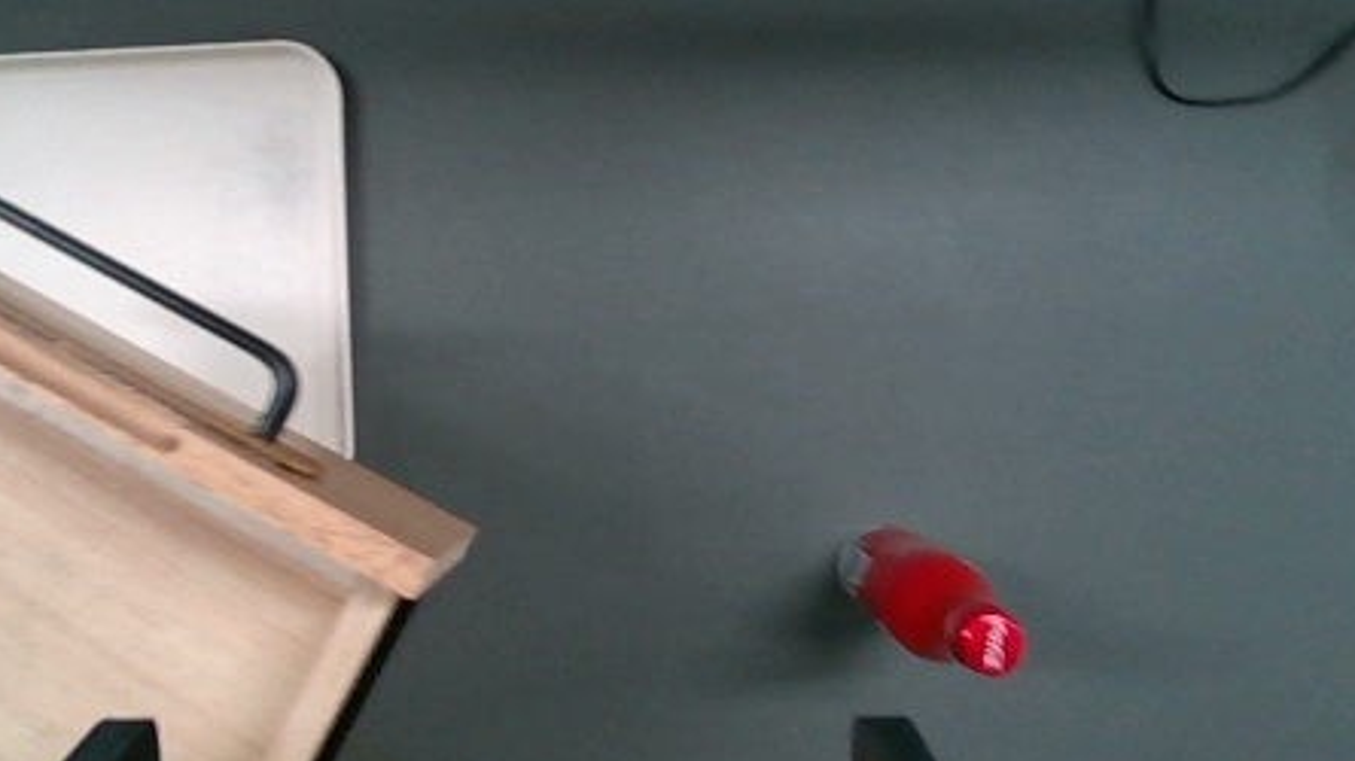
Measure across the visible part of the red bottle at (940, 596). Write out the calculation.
Real span ≈ 4.6 cm
Endpoints: (898, 639), (969, 568)
Apparent span = √((969 - 898)² + (639 - 568)²) = 100 px
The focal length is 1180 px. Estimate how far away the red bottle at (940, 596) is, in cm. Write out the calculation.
Distance = focal length × real span / apparent span = 1180 × 4.6 / 100 = 54.3 cm
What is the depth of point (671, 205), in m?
0.677
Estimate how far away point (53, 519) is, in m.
0.469
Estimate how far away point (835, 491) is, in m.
0.672
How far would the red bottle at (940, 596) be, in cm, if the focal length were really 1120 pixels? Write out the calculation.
Distance = focal length × real span / apparent span = 1120 × 4.6 / 100 = 51.5 cm
